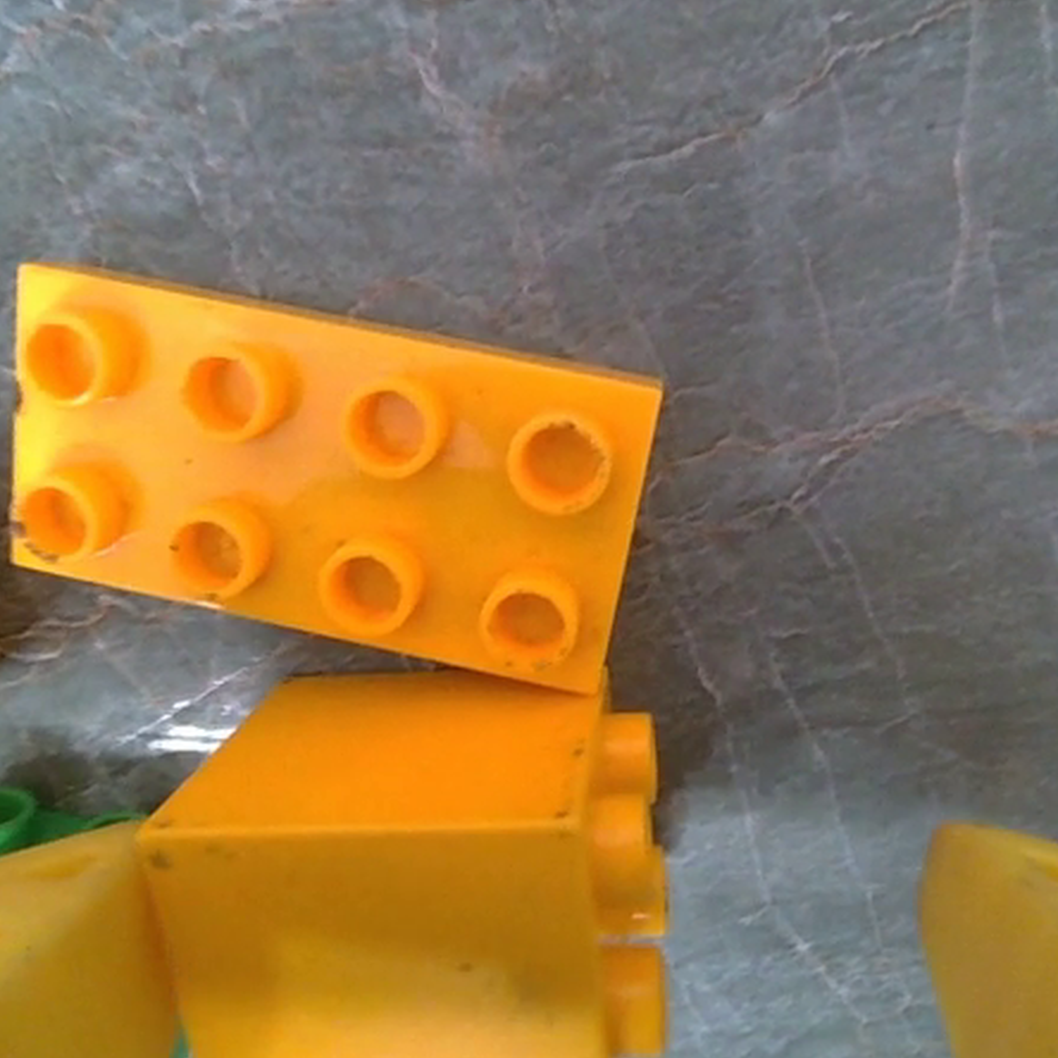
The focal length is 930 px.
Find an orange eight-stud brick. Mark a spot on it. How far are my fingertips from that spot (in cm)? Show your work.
Where the fingertips would meet: pixel (563, 866), depth ≈ 9.3 cm
Orange eight-stud brick: pixel (339, 503), depth ≈ 9.1 cm
Forward = object depth - fingertip depth = 9.1 - 9.3 = -0.2 cm
Right of the fingertips ≈ -2.2 cm
Down from the fingertips ≈ -3.6 cm
Total distance = √(forward² + right² + down²) = √((-0.2)² + (-2.2)² + (-3.6)²) = 4.2 cm
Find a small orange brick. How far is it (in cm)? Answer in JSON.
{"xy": [384, 904], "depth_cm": 7.5}
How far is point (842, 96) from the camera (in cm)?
8.6
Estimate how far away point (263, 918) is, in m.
0.077
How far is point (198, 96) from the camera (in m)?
0.092
